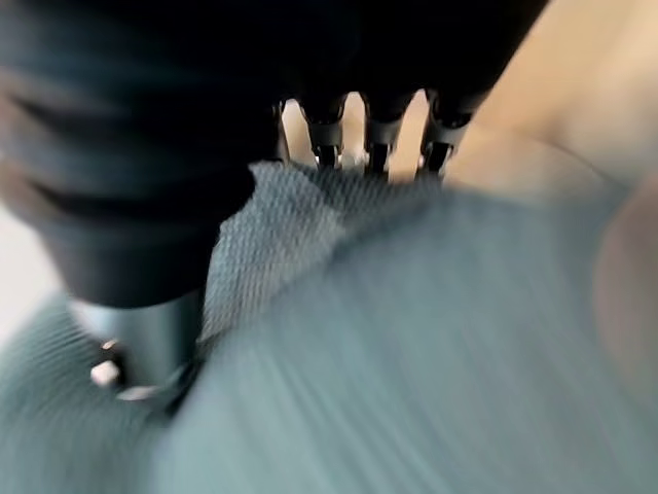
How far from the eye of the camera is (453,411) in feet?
0.266

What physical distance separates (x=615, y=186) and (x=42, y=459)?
22.6 cm

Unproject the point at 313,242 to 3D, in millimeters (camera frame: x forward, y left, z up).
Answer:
(100, 0, 6)

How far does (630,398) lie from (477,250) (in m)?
0.054

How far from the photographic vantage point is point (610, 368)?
0.291ft

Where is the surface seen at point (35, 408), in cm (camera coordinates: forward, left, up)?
(7.8, 6.7, -3.5)

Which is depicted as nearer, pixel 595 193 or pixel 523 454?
pixel 523 454

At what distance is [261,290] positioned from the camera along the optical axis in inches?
3.69

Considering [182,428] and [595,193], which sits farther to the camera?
[595,193]

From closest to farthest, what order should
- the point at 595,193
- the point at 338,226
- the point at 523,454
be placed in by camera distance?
the point at 523,454 → the point at 338,226 → the point at 595,193

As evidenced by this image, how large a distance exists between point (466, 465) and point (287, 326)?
0.054m

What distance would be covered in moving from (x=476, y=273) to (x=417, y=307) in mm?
23

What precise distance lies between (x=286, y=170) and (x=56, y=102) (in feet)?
0.234

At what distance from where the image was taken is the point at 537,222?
11.1 centimetres

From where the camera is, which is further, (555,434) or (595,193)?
(595,193)

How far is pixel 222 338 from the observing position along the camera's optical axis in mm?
88

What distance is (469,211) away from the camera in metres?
0.108

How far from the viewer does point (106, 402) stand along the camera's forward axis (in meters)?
0.082

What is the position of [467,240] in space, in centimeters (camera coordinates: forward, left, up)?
(10.4, -4.9, 0.7)

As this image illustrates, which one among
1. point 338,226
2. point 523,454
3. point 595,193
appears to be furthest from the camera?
point 595,193

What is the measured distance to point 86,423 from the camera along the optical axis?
0.079 meters

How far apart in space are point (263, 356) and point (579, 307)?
9.5 cm

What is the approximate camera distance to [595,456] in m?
0.078
